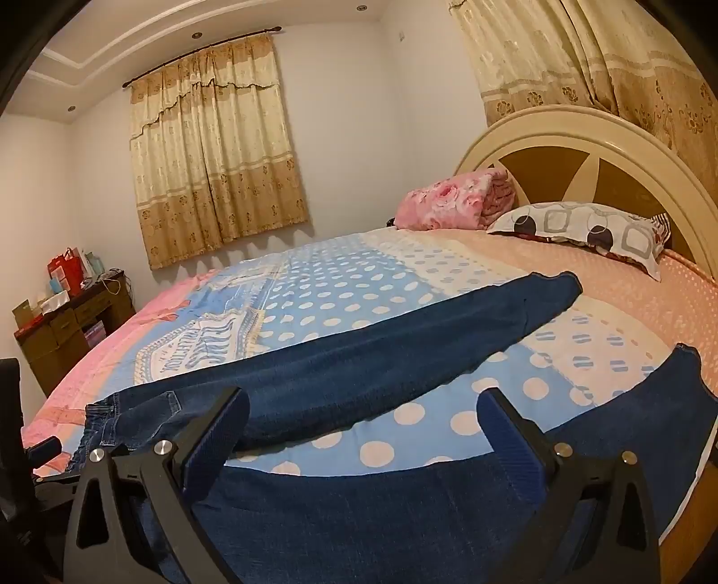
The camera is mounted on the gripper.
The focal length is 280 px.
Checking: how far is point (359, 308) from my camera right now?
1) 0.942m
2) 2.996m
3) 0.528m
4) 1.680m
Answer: 3
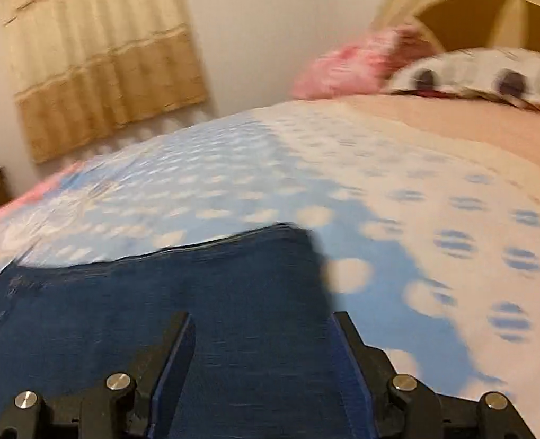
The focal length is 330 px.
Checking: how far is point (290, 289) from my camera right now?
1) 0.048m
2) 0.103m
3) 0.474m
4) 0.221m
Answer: 4
